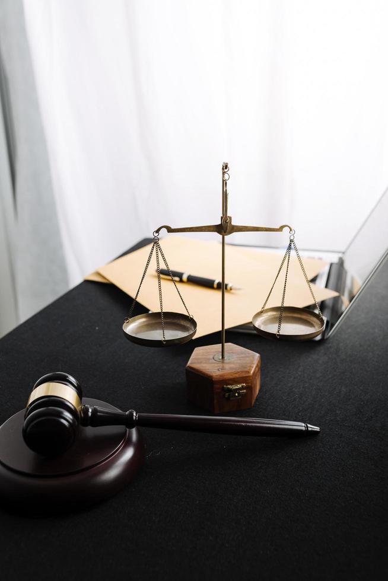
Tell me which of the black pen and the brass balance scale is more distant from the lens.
The black pen
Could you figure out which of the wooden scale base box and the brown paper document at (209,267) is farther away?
The brown paper document
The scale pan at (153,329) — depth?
748 mm
